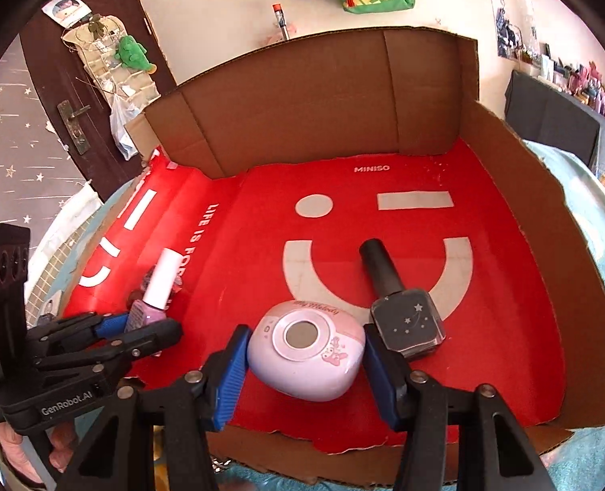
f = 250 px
So is the box floor at (x=484, y=330) further from the camera than 200 millimetres, would you say?

Nope

Guess how far the pale pink rounded compact case at (x=306, y=349) is from the lens. Roughly is fine. Say it as you would aloud.

Ninety-two millimetres

What's the spatial distance between the black nail polish bottle at (x=400, y=309) and the pale pink rounded compact case at (x=306, y=349)? Roughly is fine. Say it as you would aloud.

Fifty-four millimetres

Tell me the distance from the viewpoint to the black nail polish bottle at (x=400, y=309). Roughly is fine. Say it as you would aloud.

One hundred fourteen millimetres

